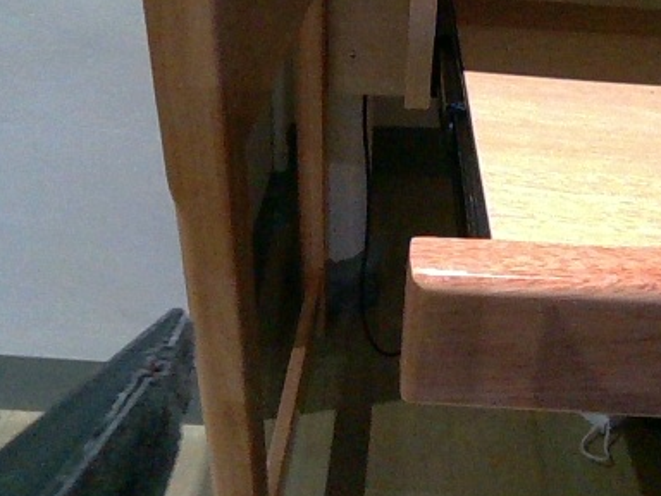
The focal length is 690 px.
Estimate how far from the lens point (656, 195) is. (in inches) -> 9 inches
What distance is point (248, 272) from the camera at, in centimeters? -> 46 centimeters
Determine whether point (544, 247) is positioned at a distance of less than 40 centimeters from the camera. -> yes
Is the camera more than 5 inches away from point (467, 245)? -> yes
